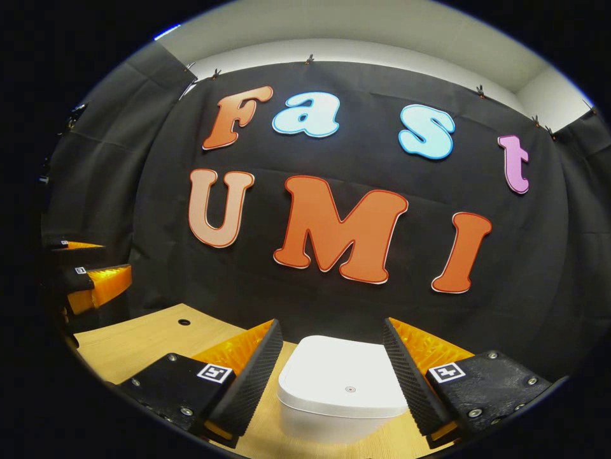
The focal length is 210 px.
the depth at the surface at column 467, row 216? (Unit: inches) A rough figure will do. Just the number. 19
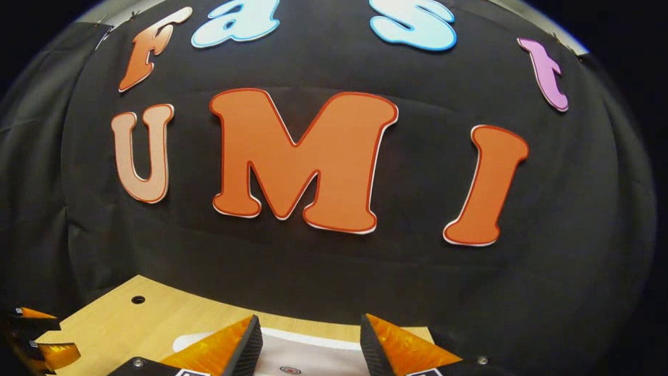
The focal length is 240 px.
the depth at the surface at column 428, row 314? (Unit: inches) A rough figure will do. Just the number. 21
